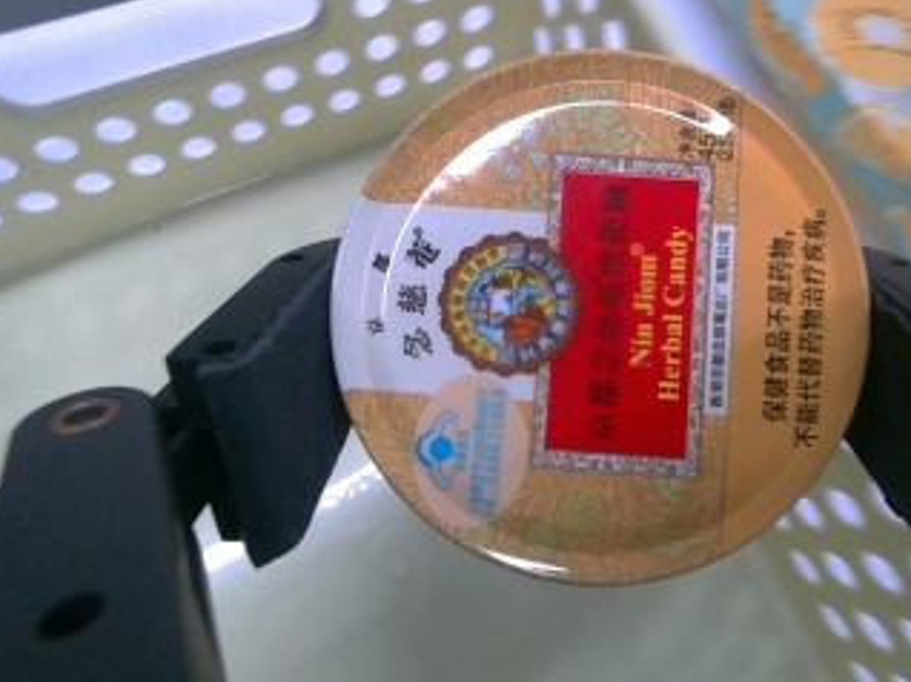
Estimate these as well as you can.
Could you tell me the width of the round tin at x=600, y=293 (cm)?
Probably around 6.7 centimeters.
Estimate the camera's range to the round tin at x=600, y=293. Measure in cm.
About 7.6 centimeters from the camera.
